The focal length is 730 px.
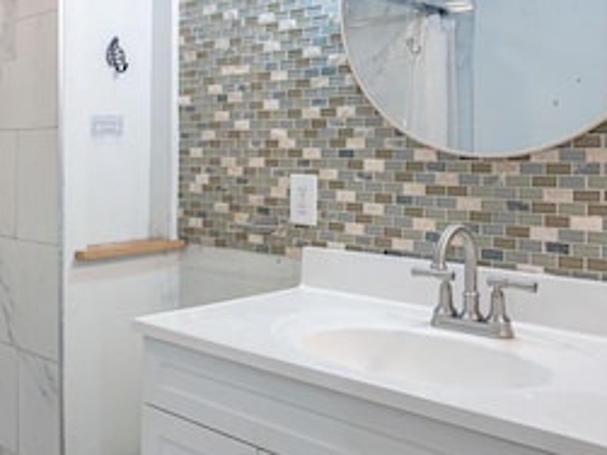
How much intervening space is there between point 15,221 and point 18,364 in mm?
391

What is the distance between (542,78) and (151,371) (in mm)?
933

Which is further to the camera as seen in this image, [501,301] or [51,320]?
[51,320]

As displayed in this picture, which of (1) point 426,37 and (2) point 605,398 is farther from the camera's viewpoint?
(1) point 426,37

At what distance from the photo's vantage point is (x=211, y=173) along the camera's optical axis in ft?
6.58

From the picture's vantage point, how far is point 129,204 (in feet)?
6.57

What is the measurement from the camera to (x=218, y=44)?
6.39ft

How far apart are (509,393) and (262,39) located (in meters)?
1.08

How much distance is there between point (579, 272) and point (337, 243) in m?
0.52

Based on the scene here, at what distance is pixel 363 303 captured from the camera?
5.55 ft

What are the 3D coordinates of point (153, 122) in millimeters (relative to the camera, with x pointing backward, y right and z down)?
(-2055, -434, -303)

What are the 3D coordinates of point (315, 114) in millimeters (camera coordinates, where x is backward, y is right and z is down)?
(-1786, 20, -274)

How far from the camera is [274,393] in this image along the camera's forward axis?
1.26 metres

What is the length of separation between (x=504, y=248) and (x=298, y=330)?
432mm

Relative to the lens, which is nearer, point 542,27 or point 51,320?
point 542,27

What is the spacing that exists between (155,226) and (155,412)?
29.3 inches

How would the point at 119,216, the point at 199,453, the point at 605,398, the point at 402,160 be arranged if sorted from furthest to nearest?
the point at 119,216 → the point at 402,160 → the point at 199,453 → the point at 605,398

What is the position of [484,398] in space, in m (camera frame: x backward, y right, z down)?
(-1.09, 0.23, 0.22)

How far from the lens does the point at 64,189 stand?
1.78 m

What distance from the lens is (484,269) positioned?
1.55 m

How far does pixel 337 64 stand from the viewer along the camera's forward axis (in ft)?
5.68

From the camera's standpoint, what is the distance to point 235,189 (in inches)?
77.2

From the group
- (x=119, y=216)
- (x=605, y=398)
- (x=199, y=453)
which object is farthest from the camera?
(x=119, y=216)
